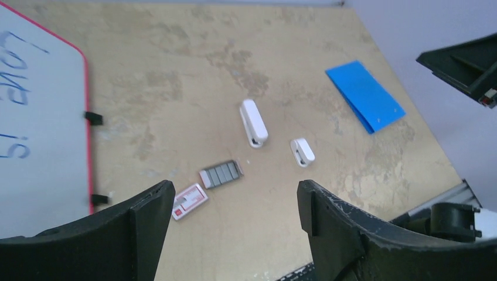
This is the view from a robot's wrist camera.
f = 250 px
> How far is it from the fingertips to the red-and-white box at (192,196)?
roughly 13 inches
